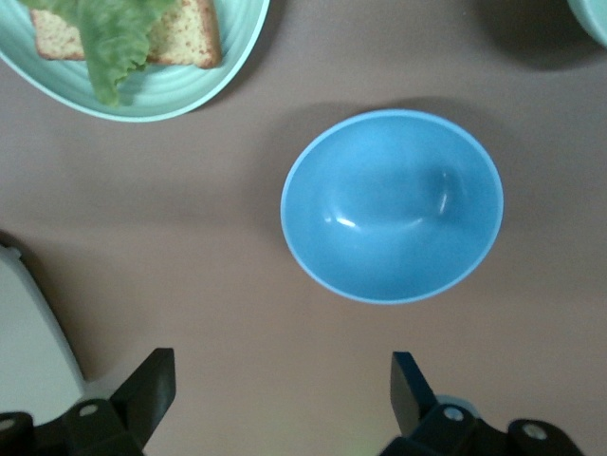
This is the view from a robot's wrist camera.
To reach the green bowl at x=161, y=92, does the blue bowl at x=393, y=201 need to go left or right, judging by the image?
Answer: Left
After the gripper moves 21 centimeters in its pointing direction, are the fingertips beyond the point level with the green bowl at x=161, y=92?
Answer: Yes
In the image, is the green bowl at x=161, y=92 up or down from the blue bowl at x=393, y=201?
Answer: Up
